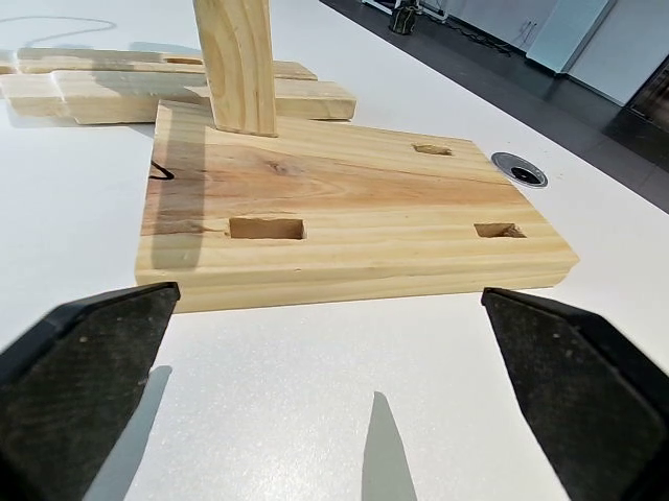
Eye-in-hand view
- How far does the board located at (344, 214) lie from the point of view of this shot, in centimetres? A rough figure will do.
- 16 centimetres
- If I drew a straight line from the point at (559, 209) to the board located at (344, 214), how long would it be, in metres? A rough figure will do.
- 0.23 metres
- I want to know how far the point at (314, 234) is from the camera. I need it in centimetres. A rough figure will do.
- 15 centimetres
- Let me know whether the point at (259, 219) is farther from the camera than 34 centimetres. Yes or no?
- no
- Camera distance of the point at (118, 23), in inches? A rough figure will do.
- 12 inches
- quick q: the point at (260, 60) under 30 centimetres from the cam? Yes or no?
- yes
